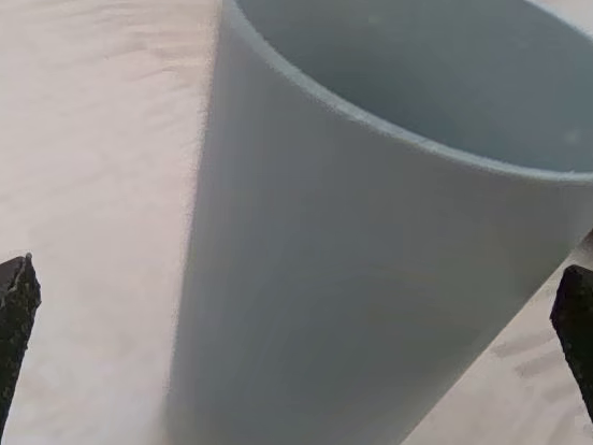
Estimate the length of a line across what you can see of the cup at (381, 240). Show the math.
Actual span ≈ 7.1 cm
Opposite edges: (193, 214), (558, 265)
Apparent span = √((558 − 193)² + (265 − 214)²) = 369 px
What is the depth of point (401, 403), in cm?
15.3
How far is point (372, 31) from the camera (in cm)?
15.9
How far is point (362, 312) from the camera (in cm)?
12.9
